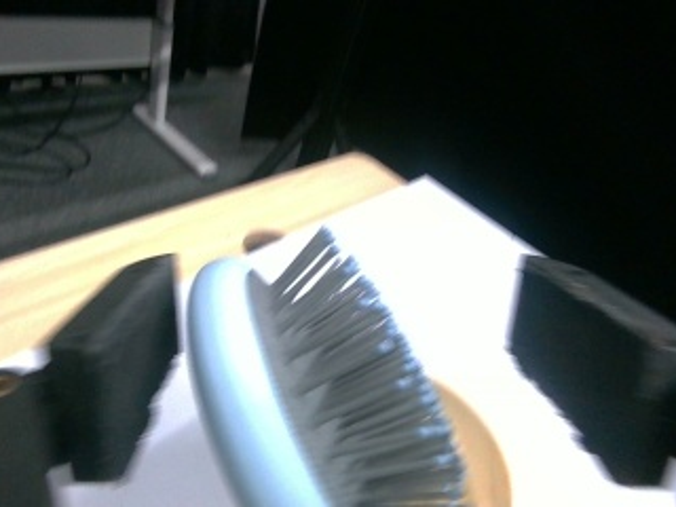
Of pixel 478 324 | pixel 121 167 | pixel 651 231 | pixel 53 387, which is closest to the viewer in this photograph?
pixel 53 387

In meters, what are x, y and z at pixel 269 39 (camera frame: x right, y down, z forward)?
(-0.214, -0.663, 1.402)

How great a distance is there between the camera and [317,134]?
157.7 cm

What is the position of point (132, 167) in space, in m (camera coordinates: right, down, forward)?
(-0.691, -0.287, 1.490)

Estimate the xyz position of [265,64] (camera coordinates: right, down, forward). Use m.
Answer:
(-0.234, -0.604, 1.450)

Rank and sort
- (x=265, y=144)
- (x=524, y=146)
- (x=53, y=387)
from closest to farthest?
1. (x=53, y=387)
2. (x=524, y=146)
3. (x=265, y=144)

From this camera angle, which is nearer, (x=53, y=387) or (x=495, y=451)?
(x=53, y=387)

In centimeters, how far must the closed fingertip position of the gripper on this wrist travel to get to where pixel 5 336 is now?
26.9

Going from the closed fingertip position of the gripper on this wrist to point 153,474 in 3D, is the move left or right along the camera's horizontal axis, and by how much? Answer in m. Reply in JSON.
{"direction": "left", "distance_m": 0.097}

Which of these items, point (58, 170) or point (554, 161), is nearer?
point (554, 161)

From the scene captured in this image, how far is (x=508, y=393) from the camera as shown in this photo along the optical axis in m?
0.35

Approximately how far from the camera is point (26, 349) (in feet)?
0.90

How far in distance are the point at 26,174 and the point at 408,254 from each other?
134.5 cm

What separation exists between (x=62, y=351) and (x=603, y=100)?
4.293 feet

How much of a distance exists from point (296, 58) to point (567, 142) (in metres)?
0.82

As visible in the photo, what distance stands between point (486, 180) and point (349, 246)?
1071 millimetres

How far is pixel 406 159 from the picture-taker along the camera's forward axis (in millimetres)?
1540

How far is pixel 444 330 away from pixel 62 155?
1481 mm

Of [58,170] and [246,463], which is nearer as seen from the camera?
[246,463]

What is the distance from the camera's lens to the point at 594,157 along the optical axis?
3.878 feet

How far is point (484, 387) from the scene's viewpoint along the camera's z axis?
0.35 m

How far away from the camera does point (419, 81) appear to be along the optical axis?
1.41 meters

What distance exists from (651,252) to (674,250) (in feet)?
0.15

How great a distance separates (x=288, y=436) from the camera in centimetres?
7.1

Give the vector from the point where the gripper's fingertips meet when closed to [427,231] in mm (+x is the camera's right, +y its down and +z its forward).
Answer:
(92, -31, 376)

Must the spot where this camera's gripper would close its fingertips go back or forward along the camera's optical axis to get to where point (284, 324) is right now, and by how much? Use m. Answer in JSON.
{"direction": "back", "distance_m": 0.021}

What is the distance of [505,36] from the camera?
3.979ft
